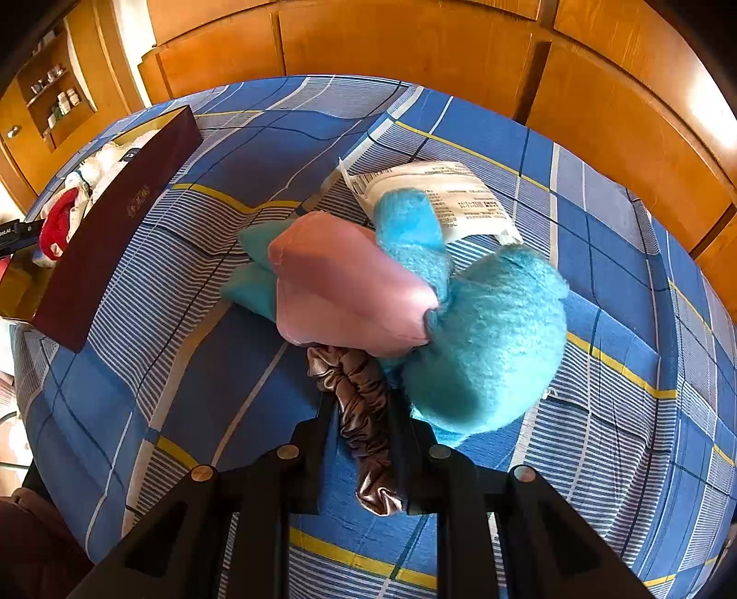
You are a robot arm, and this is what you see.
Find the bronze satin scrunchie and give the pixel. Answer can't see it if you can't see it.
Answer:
364,405
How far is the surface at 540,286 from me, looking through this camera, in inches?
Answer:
3.1 inches.
